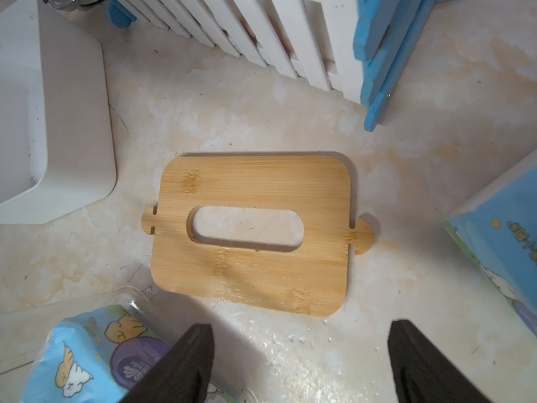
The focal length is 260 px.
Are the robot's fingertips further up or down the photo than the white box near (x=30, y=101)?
Down
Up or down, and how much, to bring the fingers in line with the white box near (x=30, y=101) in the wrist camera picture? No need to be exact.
Up 0.04 m
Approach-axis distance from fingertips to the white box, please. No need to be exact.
About 0.26 m
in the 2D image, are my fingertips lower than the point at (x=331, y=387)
No
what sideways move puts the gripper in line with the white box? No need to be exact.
Left 0.33 m
